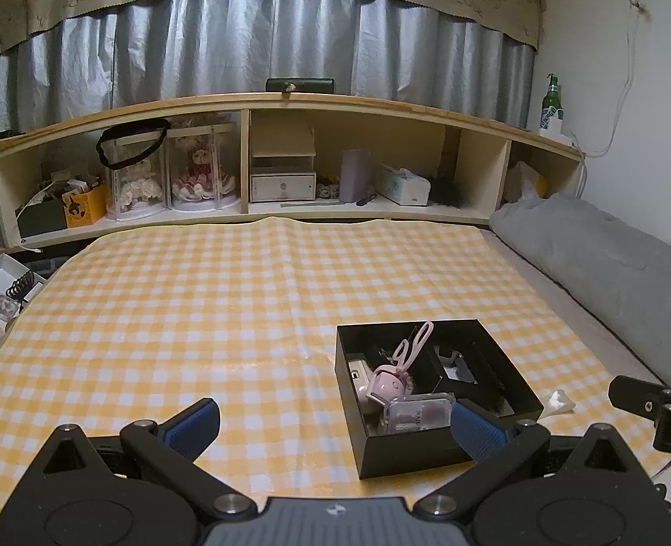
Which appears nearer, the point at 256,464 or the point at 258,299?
the point at 256,464

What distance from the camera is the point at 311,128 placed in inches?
35.17

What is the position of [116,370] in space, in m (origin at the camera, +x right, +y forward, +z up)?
(-0.286, 0.378, -0.118)

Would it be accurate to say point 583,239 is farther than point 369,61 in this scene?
No

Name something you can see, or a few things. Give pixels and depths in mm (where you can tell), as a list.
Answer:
- clear case (418, 414)
- pink toy (388, 384): 349 mm
- checked cloth (195, 306): 519 mm

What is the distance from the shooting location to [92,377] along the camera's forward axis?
1.179 feet

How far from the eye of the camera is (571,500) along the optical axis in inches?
1.85

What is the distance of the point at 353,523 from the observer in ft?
0.166

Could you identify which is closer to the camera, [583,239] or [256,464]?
[256,464]

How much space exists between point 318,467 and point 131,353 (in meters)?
0.295

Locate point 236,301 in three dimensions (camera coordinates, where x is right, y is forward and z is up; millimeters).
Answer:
(-158, 544, -44)

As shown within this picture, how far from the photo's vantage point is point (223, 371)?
1.363 ft

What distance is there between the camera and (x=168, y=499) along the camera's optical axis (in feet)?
0.171

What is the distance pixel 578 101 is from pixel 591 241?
62.9 cm

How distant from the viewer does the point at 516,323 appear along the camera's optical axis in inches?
21.95

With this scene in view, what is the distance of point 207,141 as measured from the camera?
78.0 centimetres

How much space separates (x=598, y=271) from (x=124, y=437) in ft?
2.704

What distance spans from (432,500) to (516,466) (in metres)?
0.026
